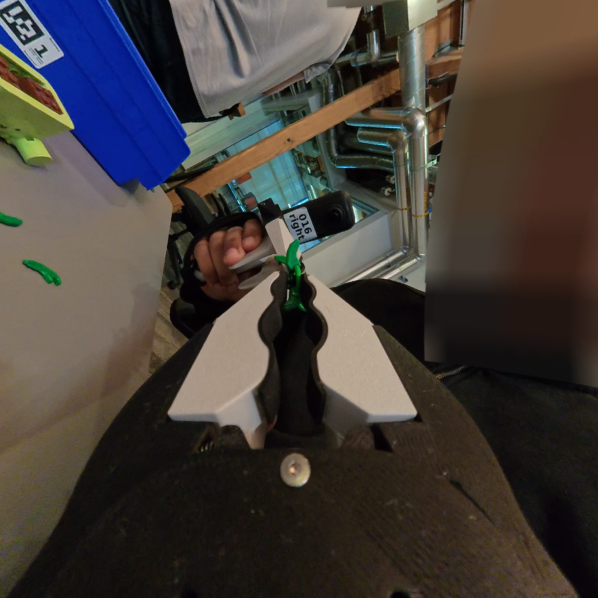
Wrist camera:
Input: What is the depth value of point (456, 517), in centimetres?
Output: I'd say 4.4 centimetres.
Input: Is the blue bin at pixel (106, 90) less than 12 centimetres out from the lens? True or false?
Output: false
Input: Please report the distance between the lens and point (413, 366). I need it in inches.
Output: 3.1 inches, roughly.
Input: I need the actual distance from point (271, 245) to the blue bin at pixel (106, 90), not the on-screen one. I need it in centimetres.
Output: Just about 26.1 centimetres.
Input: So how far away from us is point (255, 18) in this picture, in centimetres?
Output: Maybe 80.3 centimetres.
